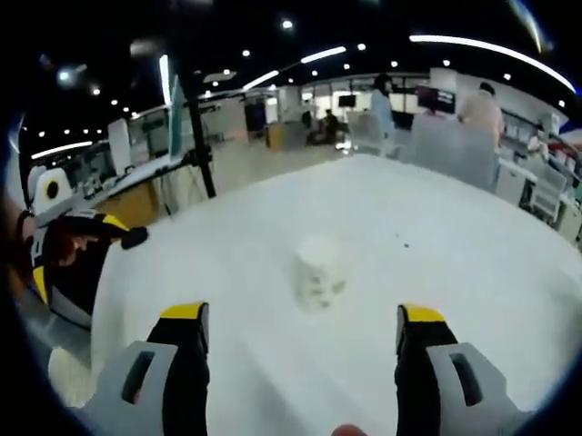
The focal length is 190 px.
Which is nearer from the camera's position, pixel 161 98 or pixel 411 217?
pixel 411 217

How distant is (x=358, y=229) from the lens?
365 mm

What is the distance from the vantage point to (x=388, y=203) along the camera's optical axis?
45.4 centimetres

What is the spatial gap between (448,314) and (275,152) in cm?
500.0

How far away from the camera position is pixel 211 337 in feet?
0.607

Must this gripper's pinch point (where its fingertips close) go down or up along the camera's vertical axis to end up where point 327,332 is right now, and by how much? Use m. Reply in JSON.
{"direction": "down", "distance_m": 0.071}

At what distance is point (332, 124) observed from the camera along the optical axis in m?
4.861

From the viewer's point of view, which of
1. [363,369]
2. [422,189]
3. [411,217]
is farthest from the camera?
[422,189]

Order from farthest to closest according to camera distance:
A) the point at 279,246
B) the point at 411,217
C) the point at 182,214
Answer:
the point at 182,214 → the point at 411,217 → the point at 279,246

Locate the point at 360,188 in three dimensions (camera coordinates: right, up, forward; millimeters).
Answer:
(174, 96, 539)

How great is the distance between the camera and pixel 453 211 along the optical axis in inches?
15.73

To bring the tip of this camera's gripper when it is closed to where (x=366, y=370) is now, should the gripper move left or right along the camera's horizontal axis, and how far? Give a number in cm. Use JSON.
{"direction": "right", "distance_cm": 5.5}

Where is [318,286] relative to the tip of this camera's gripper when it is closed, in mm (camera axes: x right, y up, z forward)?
(7, -12, 64)

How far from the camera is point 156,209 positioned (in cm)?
156.3

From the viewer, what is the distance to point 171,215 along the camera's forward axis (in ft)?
1.577

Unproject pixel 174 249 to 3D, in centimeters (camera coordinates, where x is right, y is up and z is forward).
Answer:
(-26.7, -5.9, 34.1)

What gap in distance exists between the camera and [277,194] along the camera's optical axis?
1.750 feet

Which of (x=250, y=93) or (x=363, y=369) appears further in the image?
(x=250, y=93)

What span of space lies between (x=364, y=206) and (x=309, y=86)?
18.554 feet

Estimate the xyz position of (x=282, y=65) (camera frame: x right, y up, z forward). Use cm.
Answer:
(-50.3, 424.6, 398.2)

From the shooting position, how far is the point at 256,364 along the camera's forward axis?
0.159m

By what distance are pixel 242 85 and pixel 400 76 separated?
4462 millimetres

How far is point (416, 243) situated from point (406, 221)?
8.1 cm

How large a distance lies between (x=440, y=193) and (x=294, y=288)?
54.2 centimetres

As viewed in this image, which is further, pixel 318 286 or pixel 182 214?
pixel 182 214

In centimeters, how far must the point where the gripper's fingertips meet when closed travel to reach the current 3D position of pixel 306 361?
9.7

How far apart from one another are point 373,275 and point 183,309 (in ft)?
0.810
